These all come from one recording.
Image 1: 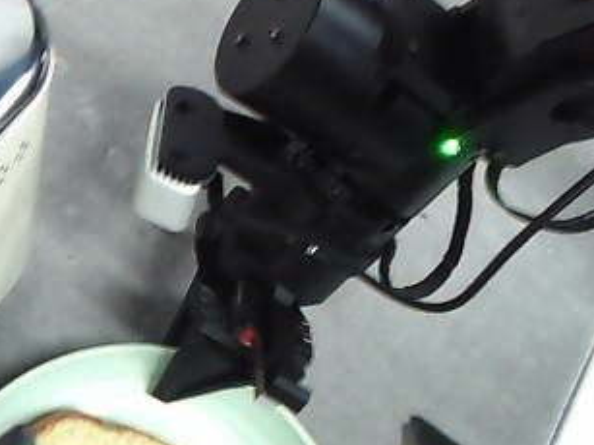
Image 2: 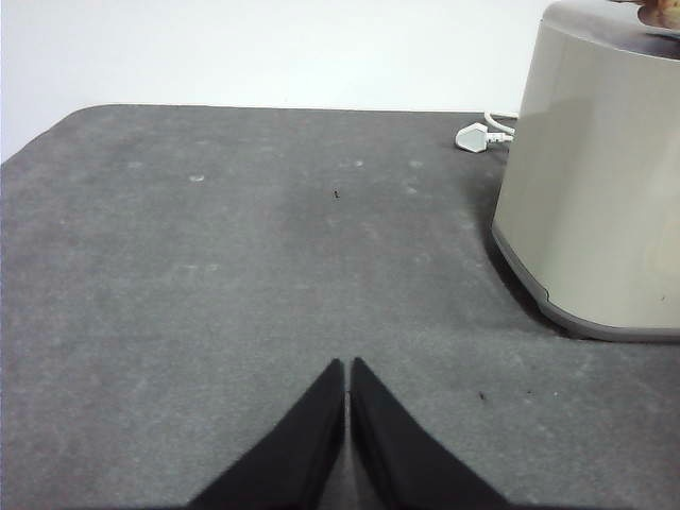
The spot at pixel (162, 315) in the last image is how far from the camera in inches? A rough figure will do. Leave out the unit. 12
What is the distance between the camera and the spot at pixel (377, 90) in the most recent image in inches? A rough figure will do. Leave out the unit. 28
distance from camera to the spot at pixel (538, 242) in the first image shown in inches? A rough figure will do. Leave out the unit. 23
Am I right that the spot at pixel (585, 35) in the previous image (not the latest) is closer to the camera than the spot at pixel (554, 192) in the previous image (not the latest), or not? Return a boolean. true
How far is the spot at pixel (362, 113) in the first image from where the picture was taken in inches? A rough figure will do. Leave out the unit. 12
